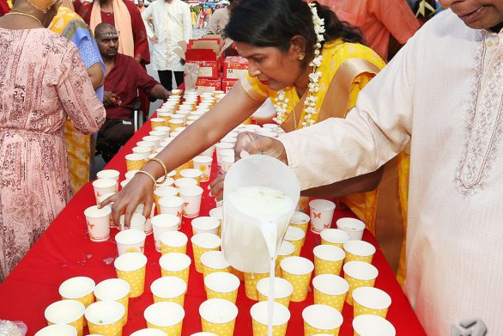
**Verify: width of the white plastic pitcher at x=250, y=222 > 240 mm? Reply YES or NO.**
NO

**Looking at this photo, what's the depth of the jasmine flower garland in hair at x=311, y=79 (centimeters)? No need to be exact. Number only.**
137

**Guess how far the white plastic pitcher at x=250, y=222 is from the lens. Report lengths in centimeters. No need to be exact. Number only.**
90

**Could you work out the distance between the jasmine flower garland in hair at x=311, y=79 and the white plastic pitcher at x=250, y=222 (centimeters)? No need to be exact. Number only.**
58

